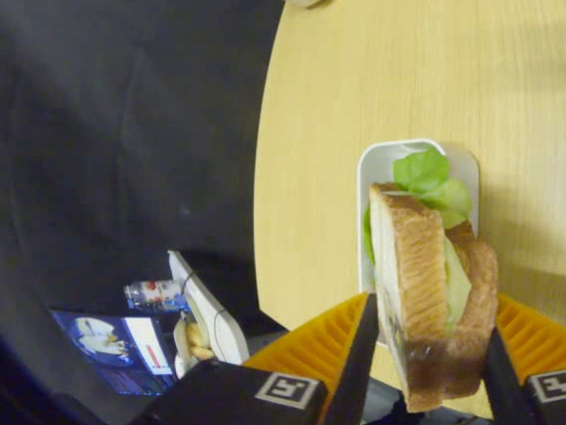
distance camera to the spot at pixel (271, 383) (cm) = 8.1
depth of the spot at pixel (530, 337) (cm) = 8.1
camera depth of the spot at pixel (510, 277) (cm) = 18.4
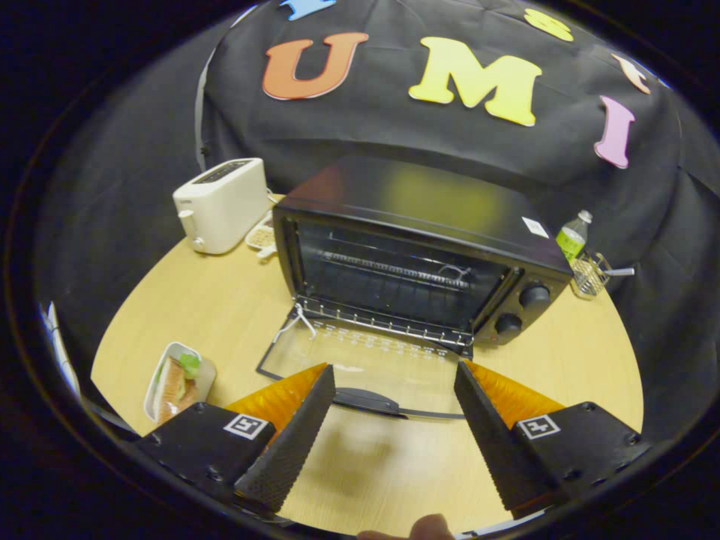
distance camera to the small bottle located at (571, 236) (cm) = 35.9
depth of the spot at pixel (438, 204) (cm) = 25.2
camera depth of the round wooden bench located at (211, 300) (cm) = 38.5
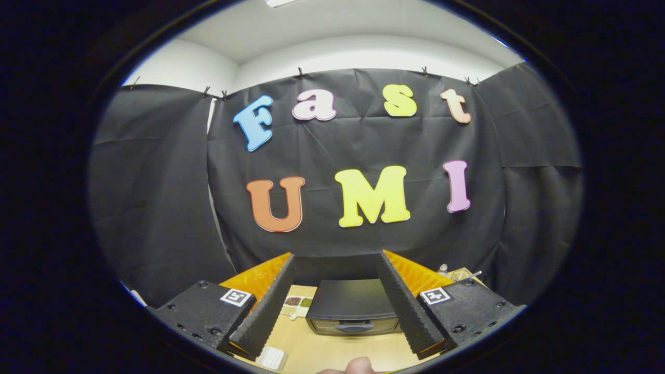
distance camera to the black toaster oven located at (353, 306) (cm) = 39.4
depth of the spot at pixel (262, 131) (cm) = 78.8
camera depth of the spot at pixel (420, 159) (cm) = 77.5
